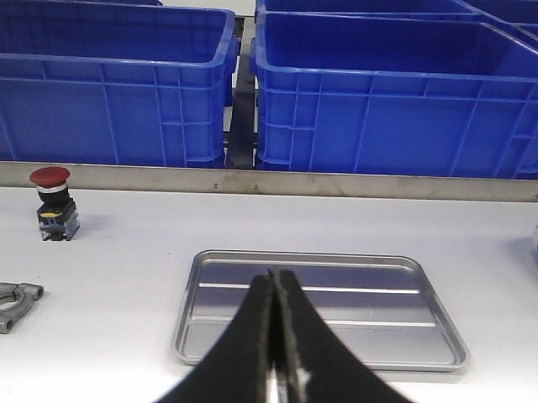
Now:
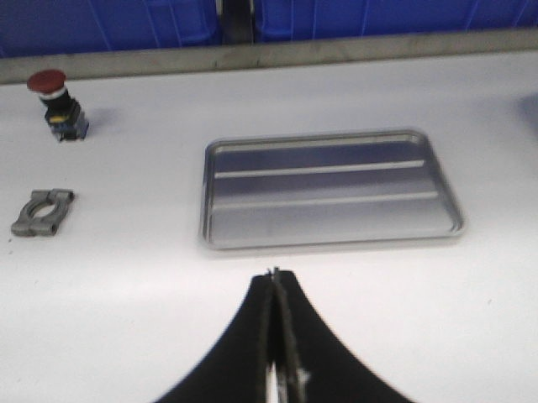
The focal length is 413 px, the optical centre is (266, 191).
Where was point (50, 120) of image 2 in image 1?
[41, 214]
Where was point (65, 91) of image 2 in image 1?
[65, 187]
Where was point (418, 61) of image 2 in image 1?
[407, 201]
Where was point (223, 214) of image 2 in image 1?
[201, 326]
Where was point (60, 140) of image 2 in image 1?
[45, 239]
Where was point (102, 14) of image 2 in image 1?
[117, 131]
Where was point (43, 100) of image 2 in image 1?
[40, 193]
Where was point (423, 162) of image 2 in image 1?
[417, 291]
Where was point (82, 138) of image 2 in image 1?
[69, 239]
